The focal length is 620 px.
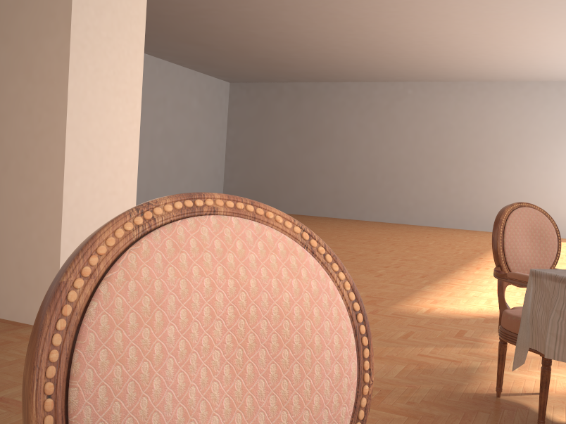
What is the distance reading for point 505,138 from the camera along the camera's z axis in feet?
53.8

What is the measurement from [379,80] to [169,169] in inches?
252

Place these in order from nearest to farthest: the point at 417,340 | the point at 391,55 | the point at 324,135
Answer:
the point at 417,340 → the point at 391,55 → the point at 324,135

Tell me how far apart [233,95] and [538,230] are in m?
17.6

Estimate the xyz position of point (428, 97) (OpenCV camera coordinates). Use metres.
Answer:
(4.03, -3.18, 17.27)

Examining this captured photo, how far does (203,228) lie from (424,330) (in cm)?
385

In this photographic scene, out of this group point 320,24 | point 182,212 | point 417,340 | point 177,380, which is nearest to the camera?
point 177,380

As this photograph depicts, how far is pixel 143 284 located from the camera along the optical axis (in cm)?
60

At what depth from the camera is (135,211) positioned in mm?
634

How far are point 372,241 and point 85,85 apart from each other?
8.03 metres

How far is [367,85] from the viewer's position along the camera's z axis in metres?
18.0

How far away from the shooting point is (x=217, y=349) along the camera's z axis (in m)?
0.64

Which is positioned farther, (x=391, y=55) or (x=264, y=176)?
(x=264, y=176)

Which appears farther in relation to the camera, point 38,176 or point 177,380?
point 38,176

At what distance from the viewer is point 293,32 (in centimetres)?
1274

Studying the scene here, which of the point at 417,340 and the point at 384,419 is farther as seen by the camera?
the point at 417,340

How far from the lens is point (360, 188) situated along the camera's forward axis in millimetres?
18144

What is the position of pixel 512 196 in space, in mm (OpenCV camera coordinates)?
(6041, -408, 16353)

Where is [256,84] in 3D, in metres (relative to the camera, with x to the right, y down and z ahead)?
(-0.82, -4.00, 19.55)

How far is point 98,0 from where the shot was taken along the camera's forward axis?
3.75 m

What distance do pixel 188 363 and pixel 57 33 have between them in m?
3.44

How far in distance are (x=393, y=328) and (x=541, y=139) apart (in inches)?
530

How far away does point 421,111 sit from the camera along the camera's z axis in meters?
17.4
